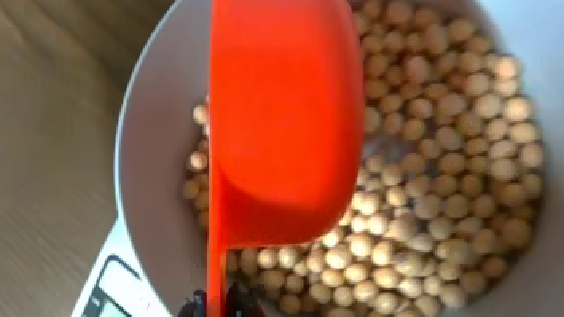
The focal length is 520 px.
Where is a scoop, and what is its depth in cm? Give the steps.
Location: (284, 48)
Endpoints: (210, 155), (360, 156)
Apparent size = sqrt((360 - 210)^2 + (156 - 155)^2) = 150 px
Real size ≈ 2.8 cm
Distance = focal length * real size / apparent size = 520 * 2.8 / 150 = 9.7 cm
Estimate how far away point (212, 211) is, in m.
0.093
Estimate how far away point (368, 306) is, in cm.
14.8
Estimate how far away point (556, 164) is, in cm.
12.6
